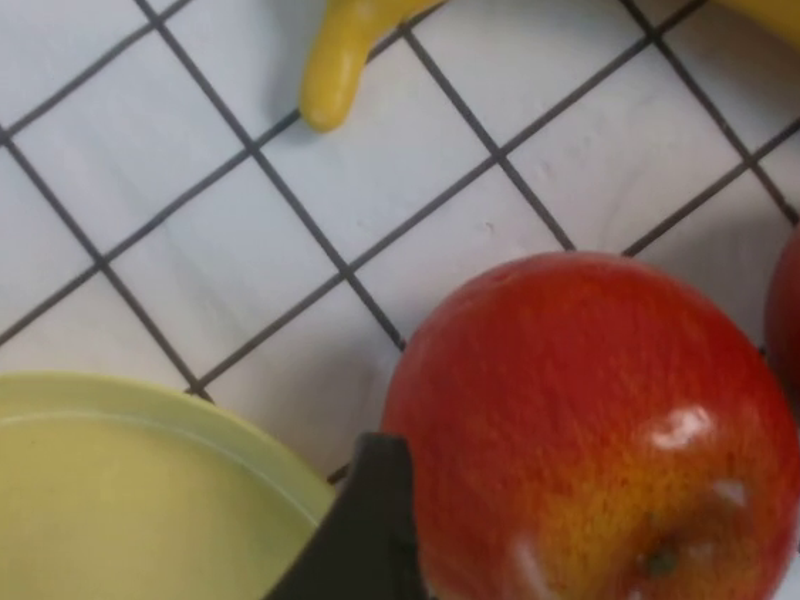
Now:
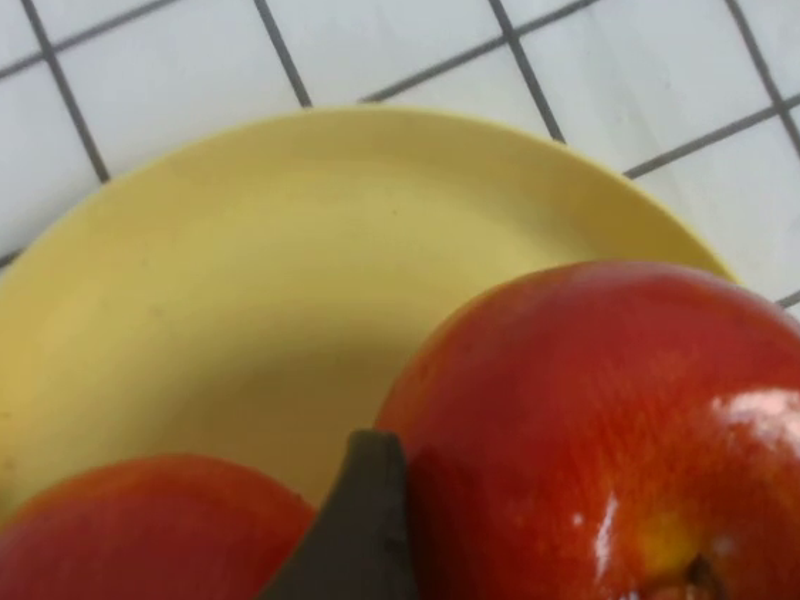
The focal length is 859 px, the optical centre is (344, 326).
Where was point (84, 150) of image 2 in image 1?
out of view
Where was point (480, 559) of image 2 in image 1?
out of view
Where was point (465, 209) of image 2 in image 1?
[86, 430]
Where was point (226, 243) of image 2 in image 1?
out of view
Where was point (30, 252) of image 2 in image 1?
out of view
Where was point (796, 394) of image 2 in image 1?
out of view
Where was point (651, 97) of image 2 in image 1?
[233, 289]
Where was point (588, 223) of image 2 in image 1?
[182, 427]
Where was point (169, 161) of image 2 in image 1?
out of view
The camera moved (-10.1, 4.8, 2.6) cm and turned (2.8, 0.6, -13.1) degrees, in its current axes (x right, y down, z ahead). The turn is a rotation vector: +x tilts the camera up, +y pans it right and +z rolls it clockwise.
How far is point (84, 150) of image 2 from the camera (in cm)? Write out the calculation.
In image 1: out of view, so can't triangulate
Estimated depth ≈ 20.3 cm
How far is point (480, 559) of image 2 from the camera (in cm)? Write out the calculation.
In image 1: out of view, so can't triangulate
Estimated depth ≈ 8.9 cm
